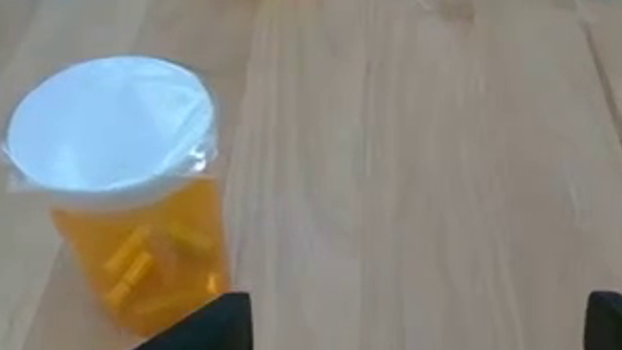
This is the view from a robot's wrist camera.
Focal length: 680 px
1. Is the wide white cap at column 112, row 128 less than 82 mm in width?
Yes
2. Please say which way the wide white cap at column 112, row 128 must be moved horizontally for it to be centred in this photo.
Right
